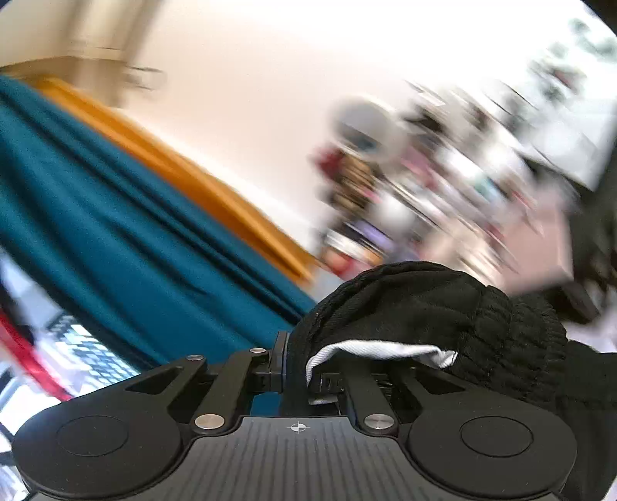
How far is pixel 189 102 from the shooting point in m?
0.952

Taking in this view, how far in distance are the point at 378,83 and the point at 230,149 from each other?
0.581 m

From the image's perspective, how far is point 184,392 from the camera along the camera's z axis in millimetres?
69

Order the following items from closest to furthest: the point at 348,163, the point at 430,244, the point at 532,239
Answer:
1. the point at 532,239
2. the point at 430,244
3. the point at 348,163

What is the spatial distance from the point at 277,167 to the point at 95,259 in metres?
0.722

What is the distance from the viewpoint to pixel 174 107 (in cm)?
97.6

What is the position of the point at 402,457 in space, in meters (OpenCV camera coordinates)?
(0.021, 0.036, 0.044)

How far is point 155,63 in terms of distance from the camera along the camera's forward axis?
0.892 m

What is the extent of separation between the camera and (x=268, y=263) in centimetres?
61.8

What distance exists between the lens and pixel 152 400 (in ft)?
0.197

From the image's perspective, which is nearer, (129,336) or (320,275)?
(129,336)

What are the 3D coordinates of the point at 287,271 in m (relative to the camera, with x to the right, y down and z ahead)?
(-0.020, 0.010, 0.791)

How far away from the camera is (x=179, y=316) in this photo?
1.579 feet

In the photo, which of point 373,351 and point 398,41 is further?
point 398,41

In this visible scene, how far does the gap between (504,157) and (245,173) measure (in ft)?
2.858

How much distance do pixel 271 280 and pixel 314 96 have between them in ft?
2.182

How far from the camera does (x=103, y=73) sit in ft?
2.726

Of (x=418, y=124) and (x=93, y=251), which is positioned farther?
(x=418, y=124)

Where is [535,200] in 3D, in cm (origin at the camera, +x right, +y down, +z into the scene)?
(49.2, -13.7, 42.3)

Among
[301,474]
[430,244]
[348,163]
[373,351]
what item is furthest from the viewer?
[348,163]

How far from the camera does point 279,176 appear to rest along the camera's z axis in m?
1.011

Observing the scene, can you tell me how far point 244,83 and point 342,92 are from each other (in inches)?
13.89

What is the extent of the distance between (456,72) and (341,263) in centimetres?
75.9
